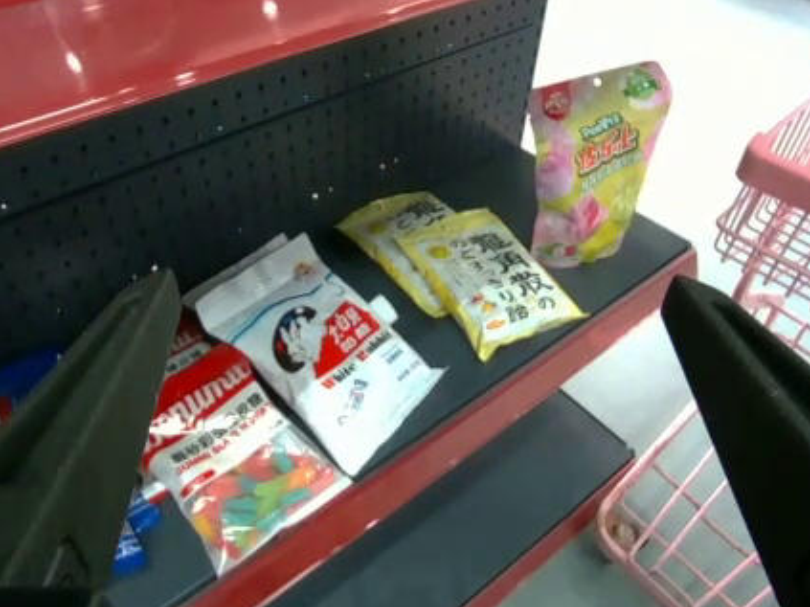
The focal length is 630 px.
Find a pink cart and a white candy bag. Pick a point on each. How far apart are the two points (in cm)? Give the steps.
Pink cart: pixel (705, 569), depth: about 94.3 cm
White candy bag: pixel (343, 368), depth: about 56.2 cm
Difference in the image plane: about 61.9 cm
Depth difference = 94.3 - 56.2 = 38.1 cm
Straight-line distance = sqrt(difference in the image plane^2 + depth difference^2) = sqrt(61.9^2 + 38.1^2) = 72.7 cm
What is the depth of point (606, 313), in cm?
66.1
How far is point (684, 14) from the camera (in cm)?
268.8
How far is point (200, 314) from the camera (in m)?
0.567
